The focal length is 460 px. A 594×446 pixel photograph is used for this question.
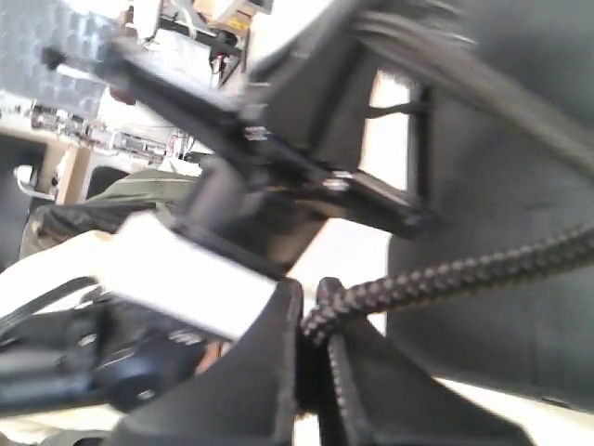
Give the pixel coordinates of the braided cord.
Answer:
[445,271]

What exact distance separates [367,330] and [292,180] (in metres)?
0.10

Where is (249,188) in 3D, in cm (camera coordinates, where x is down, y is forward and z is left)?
(-0.6, 18.6, 1.9)

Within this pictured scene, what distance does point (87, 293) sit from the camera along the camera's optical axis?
0.814 feet

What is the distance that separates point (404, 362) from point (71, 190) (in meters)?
3.25

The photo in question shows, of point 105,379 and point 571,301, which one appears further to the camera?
point 105,379

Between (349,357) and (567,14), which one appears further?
(567,14)

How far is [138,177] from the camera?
3.707ft

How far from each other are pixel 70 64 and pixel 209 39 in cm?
193.8

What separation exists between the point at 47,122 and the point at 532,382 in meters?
3.13

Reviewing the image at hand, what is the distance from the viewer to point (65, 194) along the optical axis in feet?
9.76

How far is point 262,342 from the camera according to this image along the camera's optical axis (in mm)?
84

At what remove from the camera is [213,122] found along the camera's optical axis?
179 mm

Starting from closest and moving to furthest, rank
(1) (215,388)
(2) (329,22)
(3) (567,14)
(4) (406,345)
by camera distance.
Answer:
(1) (215,388) → (2) (329,22) → (3) (567,14) → (4) (406,345)

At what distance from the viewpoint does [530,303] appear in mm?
201

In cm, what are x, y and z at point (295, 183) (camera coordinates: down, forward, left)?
(-0.8, 18.6, 0.0)

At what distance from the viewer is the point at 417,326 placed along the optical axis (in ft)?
0.84

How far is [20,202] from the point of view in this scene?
9.639ft
